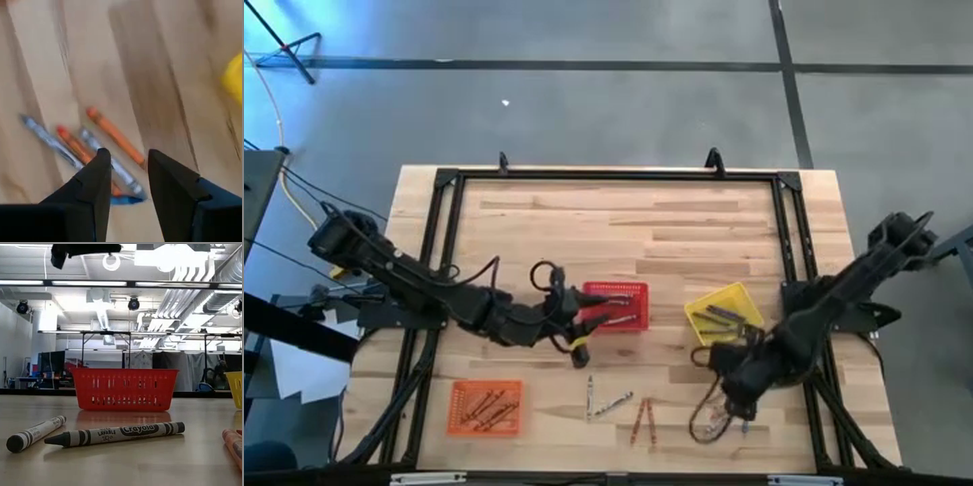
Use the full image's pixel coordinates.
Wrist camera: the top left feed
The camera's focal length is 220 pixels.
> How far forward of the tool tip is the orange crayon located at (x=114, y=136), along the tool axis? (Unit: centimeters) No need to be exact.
Approximately 9 cm.
